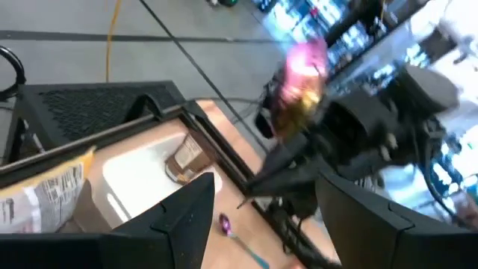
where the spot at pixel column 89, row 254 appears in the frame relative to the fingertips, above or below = Below.
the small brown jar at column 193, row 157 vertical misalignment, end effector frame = Down by 13.9 cm.
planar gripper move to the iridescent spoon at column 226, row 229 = Left by 4.2 cm, down by 30.2 cm.
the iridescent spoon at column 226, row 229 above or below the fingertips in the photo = Below.
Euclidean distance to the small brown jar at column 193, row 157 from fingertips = 36.8 cm.
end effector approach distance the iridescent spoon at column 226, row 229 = 31.7 cm.
